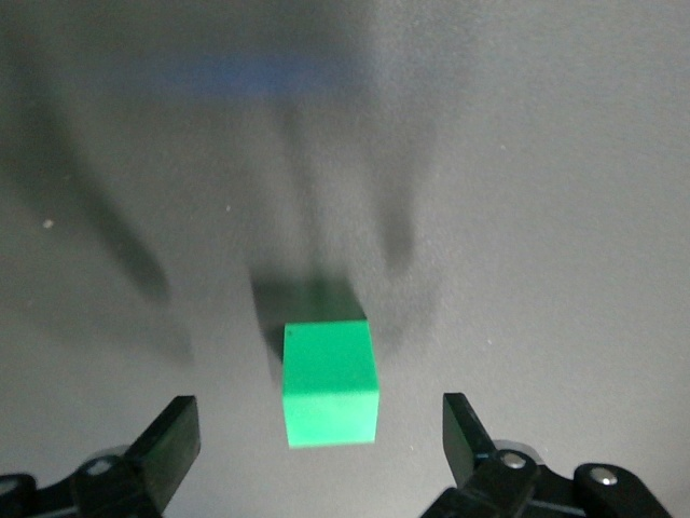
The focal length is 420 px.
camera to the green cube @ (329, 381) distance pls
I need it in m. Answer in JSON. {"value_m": 0.151}
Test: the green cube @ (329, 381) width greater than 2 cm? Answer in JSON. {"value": true}
